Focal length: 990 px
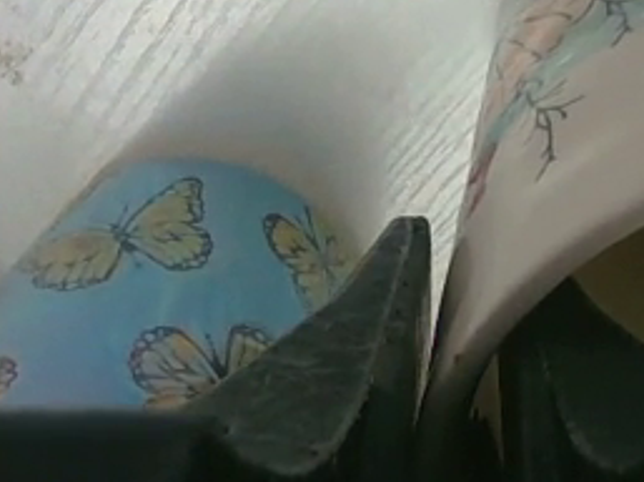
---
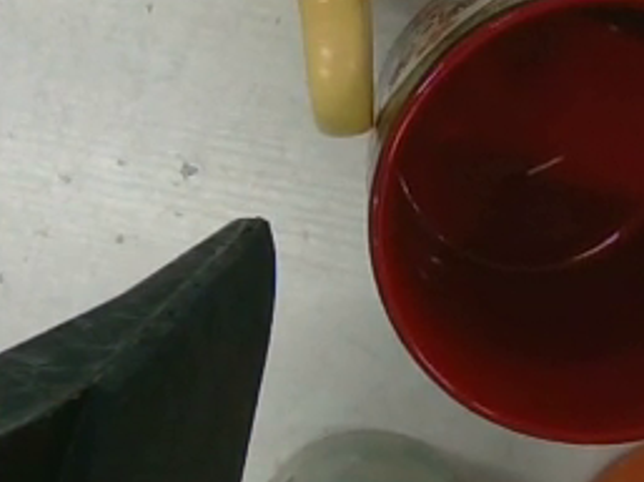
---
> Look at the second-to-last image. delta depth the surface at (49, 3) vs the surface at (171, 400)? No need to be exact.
61 millimetres
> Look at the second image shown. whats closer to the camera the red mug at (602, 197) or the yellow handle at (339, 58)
The yellow handle
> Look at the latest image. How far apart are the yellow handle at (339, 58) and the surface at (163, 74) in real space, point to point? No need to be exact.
108 millimetres
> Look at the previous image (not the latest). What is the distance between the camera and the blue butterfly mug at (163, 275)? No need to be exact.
207 millimetres
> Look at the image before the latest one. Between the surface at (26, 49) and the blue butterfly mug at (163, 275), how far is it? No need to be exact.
78 millimetres
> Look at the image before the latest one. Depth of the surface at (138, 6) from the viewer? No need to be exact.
237 millimetres
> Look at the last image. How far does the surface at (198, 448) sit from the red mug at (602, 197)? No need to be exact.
216 millimetres
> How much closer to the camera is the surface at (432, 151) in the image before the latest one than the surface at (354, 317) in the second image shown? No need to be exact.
90 millimetres
